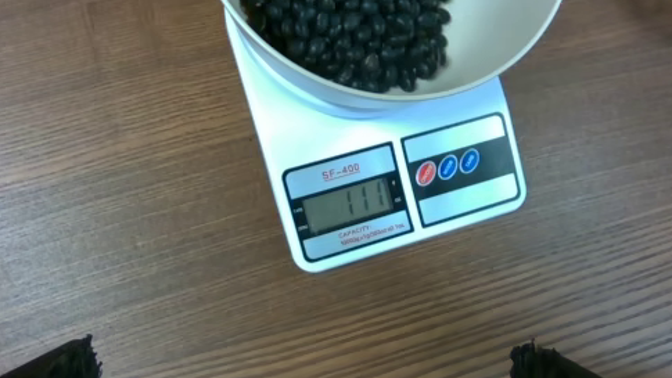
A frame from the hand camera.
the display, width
2.0 cm

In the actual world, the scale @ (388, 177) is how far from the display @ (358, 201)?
2.3 cm

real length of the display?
5.0 cm

